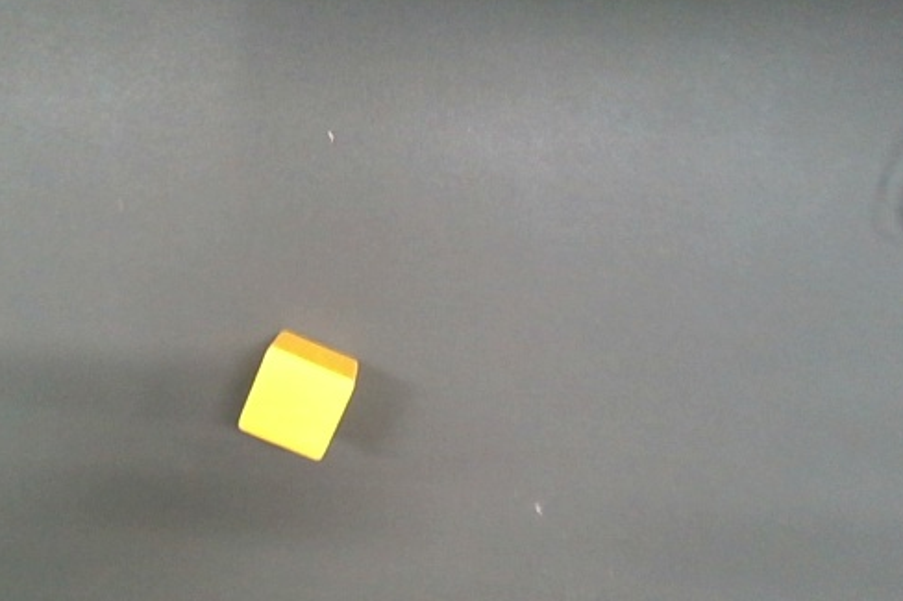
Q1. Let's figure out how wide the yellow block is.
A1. Around 5.0 centimeters.

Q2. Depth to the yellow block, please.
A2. Around 38.2 centimeters.

